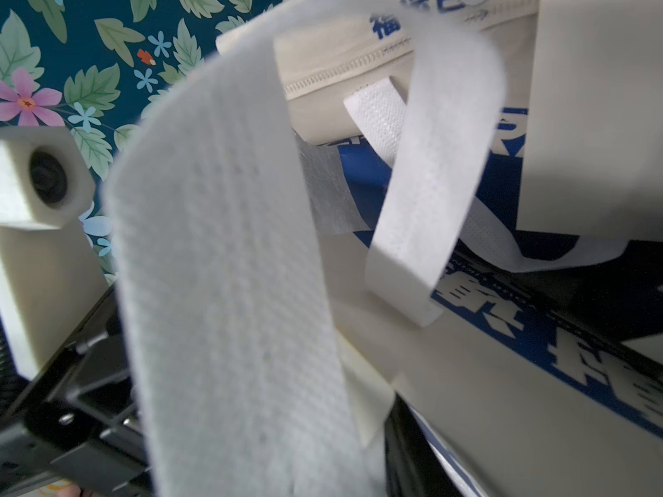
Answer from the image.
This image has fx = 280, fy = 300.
**Of pixel 545,126 and pixel 382,428, which has the smaller depth?**
The nearer one is pixel 382,428.

**I'm wondering how far pixel 552,215 is from pixel 505,219.**
Close to 3.0cm.

**Please tell me the depth of pixel 555,61 as seen from the camera.**
It's roughly 9.2cm from the lens.

**Depth to pixel 388,429, please.**
7.0cm or so.

**From where this photo was taken, how far away is pixel 552,215?**
Around 14.7cm.

**How far is pixel 39,254 from me, looking through this camera?**
Around 11.4cm.

**How far would I have to move to get from pixel 555,61 to pixel 545,126 in a straight line?**
Looks like 2.7cm.

**Along the viewing direction, how far away is pixel 505,219?**
That's 17.7cm.

